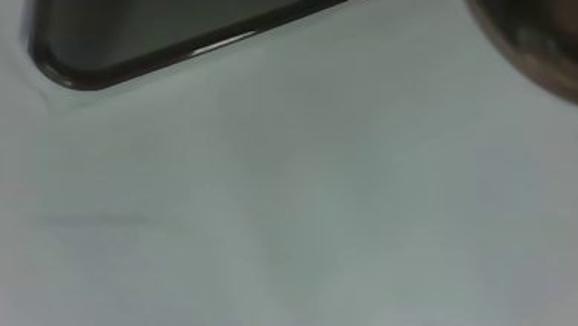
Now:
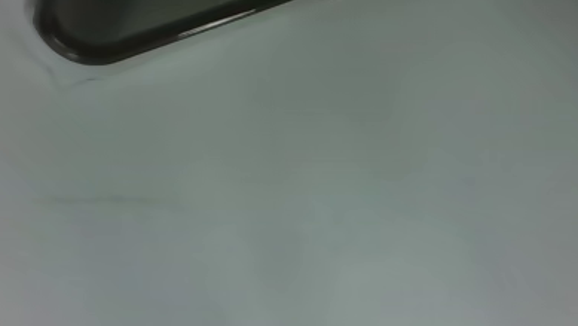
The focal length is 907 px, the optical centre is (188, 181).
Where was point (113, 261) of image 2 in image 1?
[105, 276]
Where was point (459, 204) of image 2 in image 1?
[437, 220]
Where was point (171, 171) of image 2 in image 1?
[160, 191]
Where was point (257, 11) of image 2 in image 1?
[241, 38]
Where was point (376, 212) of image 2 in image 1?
[357, 228]
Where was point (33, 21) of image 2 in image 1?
[27, 50]
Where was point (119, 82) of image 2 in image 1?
[110, 107]
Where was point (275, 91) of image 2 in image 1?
[259, 114]
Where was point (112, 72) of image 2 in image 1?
[103, 97]
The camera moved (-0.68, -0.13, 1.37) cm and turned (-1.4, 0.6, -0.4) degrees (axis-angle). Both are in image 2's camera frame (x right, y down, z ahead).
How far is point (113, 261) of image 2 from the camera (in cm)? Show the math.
In image 1: (105, 276)
Lens distortion: small
With the camera's turn undone = (105, 276) rotated by (1.4, -0.6, 0.4) degrees = (95, 253)
Shift in x = 95 - 113 = -18 px
Pixels from centre = 95 - 188 = -93 px
Depth = (focal length * move right - pixels from centre * move ahead) / shift = (907 * (-0.68) - (-93) * 1.37) / (-18) = (-616.76 - (-127.41)) / (-18) = -489.35 / (-18) = 27.2 cm
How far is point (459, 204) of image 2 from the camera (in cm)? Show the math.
In image 1: (437, 220)
Lens distortion: small
With the camera's turn undone = (437, 220) rotated by (1.4, -0.6, 0.4) degrees = (426, 199)
Shift in x = 426 - 459 = -33 px
Pixels from centre = 426 - 188 = 238 px
Depth = (focal length * move right - pixels from centre * move ahead) / shift = (907 * (-0.68) - 238 * 1.37) / (-33) = (-616.76 - 326.06) / (-33) = -942.82 / (-33) = 28.6 cm
